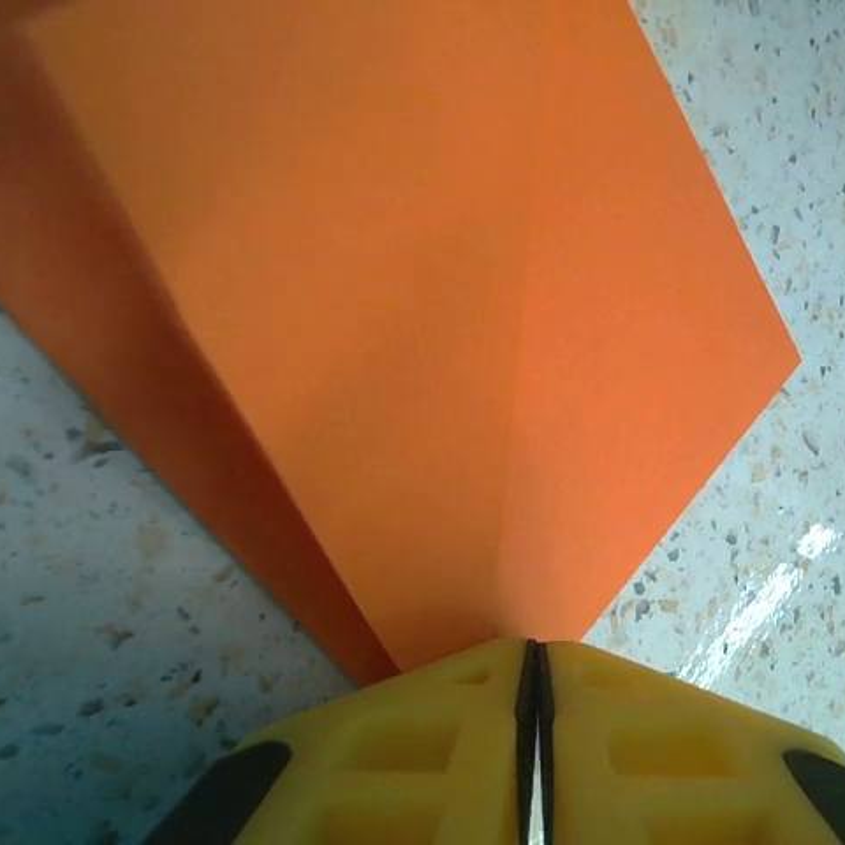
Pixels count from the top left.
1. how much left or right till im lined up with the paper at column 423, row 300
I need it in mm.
Around 14mm left.
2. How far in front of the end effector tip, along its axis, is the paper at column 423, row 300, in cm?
About 1.1cm, forward only.
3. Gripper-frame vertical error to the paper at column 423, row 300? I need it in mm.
You'd move 49mm up.
